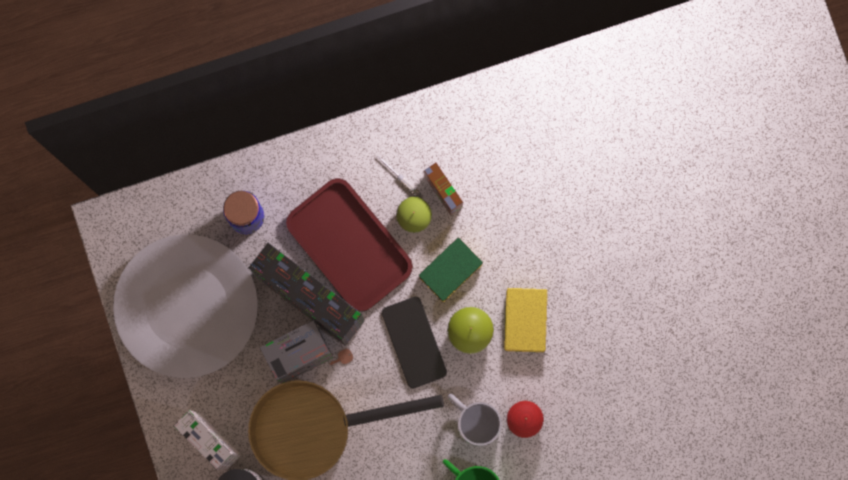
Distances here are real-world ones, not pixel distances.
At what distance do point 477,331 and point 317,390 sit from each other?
303 mm

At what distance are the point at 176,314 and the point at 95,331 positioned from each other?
34.89 inches

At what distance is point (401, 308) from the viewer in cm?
386.2

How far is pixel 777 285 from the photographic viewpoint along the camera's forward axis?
12.716ft

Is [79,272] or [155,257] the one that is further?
[79,272]

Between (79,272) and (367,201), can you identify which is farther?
(79,272)

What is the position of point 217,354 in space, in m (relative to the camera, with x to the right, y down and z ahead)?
(-0.360, 0.199, 3.848)

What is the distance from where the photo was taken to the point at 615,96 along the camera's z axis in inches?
154.02

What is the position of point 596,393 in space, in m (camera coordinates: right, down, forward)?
(0.301, 0.268, 3.855)

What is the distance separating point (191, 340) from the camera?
3.860m

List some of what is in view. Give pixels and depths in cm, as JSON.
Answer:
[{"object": "phone", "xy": [414, 342], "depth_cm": 385.6}, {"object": "box", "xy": [306, 294], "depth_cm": 369.7}]

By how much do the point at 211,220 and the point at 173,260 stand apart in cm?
9.7

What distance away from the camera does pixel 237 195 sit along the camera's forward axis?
3.761 m

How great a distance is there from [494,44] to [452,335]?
0.758m

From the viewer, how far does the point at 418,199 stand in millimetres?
3845

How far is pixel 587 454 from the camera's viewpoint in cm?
384.3

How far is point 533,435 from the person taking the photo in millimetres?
3809
